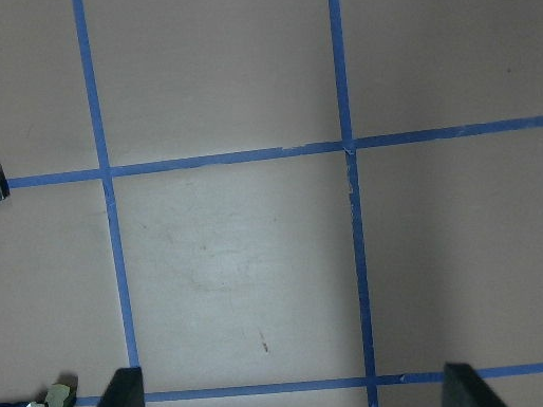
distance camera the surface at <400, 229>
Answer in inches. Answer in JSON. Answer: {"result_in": 18.9}
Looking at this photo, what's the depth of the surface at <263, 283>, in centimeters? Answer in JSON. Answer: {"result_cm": 49.2}
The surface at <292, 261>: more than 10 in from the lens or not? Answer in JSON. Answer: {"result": true}
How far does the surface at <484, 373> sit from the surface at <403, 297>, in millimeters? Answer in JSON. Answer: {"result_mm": 113}
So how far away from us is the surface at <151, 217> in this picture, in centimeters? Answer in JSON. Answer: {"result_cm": 48.7}
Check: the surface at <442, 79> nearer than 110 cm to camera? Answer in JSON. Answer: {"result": true}
